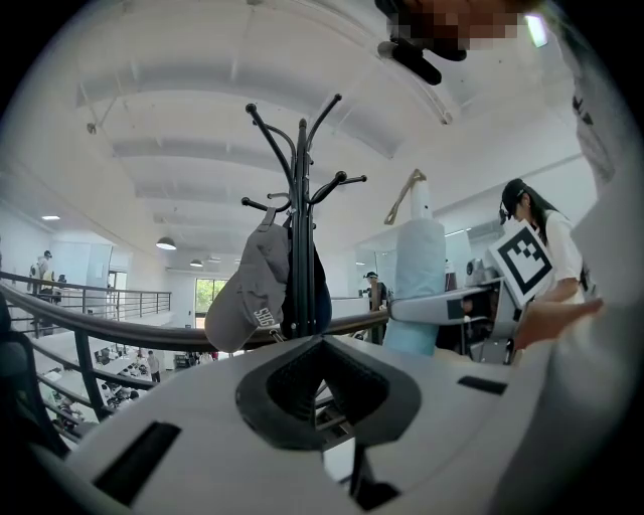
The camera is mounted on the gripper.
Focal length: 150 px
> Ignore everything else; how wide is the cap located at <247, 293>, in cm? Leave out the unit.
9.3
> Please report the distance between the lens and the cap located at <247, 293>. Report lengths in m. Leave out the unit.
0.222
